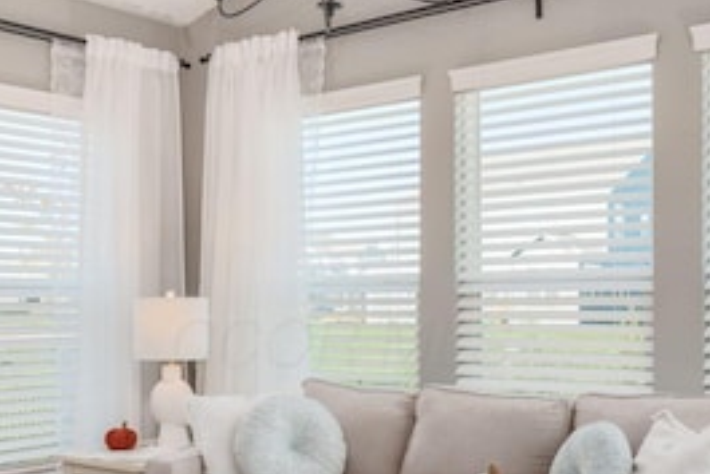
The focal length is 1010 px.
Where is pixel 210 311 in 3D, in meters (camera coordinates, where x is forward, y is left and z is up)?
(4.72, 0.68, -0.36)

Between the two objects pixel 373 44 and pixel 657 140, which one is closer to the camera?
pixel 657 140

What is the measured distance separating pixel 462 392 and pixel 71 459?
165 cm

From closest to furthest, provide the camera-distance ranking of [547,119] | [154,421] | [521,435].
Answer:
[521,435], [547,119], [154,421]

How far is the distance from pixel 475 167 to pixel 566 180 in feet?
1.39

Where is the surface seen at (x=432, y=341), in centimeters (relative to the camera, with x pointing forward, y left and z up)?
(425, -33, -45)

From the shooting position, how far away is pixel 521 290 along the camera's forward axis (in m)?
4.03

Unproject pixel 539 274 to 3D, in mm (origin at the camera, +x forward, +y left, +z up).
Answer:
(3974, -724, -154)

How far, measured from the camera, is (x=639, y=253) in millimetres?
3739

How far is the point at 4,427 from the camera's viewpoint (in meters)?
4.34

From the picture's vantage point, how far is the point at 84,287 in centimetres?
458

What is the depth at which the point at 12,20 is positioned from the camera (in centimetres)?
451

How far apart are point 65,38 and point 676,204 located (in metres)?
2.78

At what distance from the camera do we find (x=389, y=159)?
4.49 metres

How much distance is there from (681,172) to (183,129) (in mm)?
2556

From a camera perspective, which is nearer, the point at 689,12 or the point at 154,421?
the point at 689,12

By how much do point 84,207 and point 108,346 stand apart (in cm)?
65

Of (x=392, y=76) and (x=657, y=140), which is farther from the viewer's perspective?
(x=392, y=76)

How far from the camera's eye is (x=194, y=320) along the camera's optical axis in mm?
4296

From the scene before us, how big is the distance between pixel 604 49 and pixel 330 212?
4.70 feet

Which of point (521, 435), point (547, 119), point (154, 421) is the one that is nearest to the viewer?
point (521, 435)

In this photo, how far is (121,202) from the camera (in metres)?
4.71

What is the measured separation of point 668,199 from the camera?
3.66m
